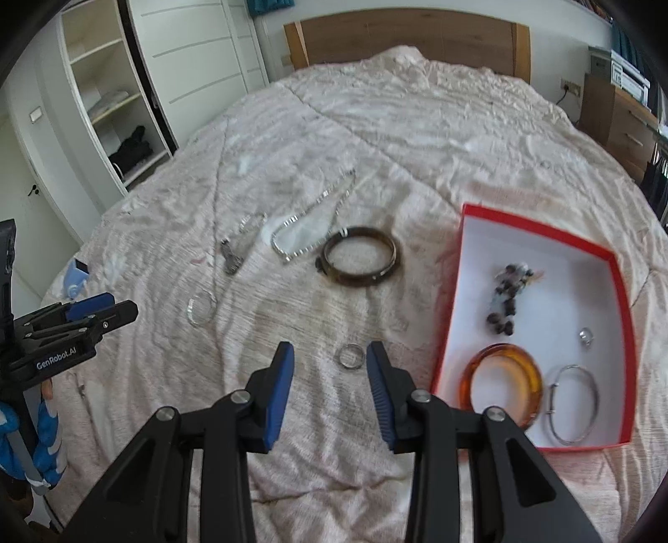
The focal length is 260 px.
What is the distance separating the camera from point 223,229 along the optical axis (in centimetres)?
32.1

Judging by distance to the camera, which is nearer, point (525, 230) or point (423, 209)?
point (525, 230)

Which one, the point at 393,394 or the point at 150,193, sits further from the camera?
the point at 150,193

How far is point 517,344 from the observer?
0.542ft

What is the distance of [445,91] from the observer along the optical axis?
65.8 centimetres

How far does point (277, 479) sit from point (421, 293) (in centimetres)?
18.5

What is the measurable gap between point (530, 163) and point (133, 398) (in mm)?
701

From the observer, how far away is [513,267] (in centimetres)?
19.9

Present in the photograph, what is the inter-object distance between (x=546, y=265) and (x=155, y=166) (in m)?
1.53

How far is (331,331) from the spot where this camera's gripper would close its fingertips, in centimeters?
7.4

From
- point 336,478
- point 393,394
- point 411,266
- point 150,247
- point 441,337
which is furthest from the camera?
point 150,247

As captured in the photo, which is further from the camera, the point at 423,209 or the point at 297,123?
the point at 297,123

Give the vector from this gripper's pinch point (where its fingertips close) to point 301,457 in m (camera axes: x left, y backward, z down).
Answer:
(0.021, -0.018, 0.086)

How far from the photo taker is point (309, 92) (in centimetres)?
81.8

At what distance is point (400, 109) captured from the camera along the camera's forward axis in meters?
0.55

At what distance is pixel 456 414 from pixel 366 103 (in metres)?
0.79

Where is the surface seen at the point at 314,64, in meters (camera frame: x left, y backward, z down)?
(0.107, -1.268, -1.458)

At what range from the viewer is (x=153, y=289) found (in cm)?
27.9

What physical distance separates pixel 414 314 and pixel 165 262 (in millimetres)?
311

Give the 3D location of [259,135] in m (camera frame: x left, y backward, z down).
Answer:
(0.181, -0.557, -0.371)

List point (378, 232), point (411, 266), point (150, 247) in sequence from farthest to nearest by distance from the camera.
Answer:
point (150, 247)
point (378, 232)
point (411, 266)

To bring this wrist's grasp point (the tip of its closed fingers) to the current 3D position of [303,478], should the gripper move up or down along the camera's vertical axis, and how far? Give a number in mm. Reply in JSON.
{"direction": "down", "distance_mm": 100}

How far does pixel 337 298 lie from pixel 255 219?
0.578ft

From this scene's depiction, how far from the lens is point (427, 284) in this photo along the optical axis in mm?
208

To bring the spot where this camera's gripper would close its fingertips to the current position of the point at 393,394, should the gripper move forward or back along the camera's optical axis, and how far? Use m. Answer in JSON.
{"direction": "back", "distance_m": 0.051}

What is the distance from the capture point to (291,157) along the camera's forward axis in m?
0.41

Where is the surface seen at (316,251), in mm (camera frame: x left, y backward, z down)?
(14, -259, -31)
